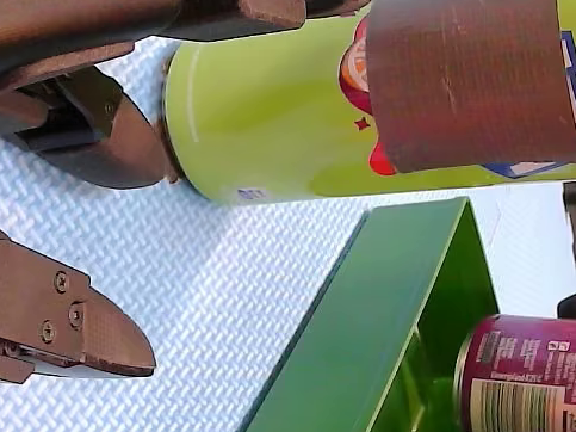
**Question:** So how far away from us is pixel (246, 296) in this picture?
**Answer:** approximately 25.3 centimeters

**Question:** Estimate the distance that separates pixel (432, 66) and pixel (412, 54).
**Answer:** approximately 0.6 centimeters

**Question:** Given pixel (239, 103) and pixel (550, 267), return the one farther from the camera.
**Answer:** pixel (550, 267)

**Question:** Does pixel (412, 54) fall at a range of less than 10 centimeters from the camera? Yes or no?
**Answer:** no

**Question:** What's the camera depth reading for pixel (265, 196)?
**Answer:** approximately 22.4 centimeters

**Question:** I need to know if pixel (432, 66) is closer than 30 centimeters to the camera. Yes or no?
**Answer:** yes

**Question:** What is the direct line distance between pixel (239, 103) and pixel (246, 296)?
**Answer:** approximately 7.2 centimeters

